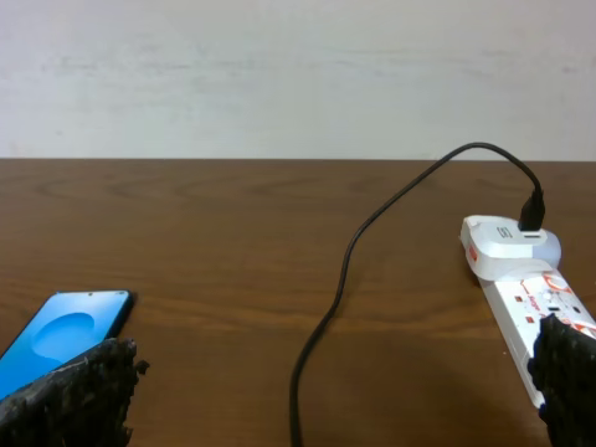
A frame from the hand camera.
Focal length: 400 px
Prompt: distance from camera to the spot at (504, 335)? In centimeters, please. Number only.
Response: 30.0

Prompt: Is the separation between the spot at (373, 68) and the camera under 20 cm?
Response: no

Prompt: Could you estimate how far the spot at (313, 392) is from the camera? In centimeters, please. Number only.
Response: 27.4

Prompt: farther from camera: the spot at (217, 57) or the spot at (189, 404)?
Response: spot at (217, 57)

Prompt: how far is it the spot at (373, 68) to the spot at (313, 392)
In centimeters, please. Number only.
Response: 42.4

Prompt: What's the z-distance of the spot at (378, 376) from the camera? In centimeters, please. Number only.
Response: 28.2

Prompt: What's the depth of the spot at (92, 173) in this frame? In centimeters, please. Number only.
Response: 60.9

